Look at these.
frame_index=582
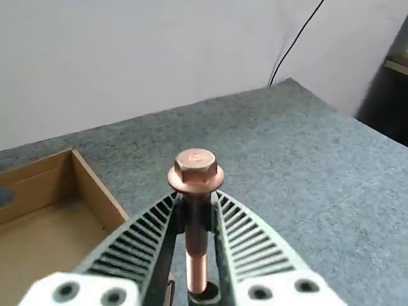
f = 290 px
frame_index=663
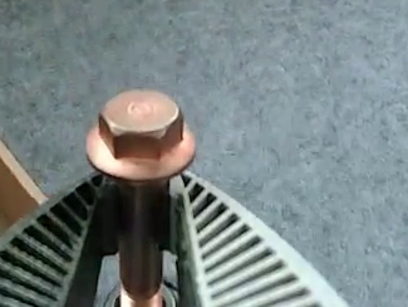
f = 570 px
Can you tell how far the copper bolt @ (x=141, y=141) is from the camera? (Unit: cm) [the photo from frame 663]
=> 9.6 centimeters from the camera.
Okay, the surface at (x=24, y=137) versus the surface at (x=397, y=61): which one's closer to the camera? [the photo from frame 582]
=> the surface at (x=24, y=137)
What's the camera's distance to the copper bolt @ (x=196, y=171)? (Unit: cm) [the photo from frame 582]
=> I'd estimate 9.6 centimeters.
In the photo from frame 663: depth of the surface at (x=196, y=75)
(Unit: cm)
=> The surface at (x=196, y=75) sits about 34.2 centimeters away.
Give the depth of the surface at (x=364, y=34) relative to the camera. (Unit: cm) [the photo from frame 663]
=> That's 38.4 centimeters.
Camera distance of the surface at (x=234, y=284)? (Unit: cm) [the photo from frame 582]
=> Maybe 7.7 centimeters.
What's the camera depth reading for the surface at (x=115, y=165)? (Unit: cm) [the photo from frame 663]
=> 9.8 centimeters.
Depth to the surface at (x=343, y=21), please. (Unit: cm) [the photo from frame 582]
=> Looks like 62.8 centimeters.
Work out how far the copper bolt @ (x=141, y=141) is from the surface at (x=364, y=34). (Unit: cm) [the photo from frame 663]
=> 32.0 centimeters or so.
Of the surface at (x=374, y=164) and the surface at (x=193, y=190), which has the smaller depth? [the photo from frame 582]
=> That would be the surface at (x=193, y=190).
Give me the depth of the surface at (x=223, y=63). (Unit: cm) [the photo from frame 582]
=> About 50.5 centimeters from the camera.
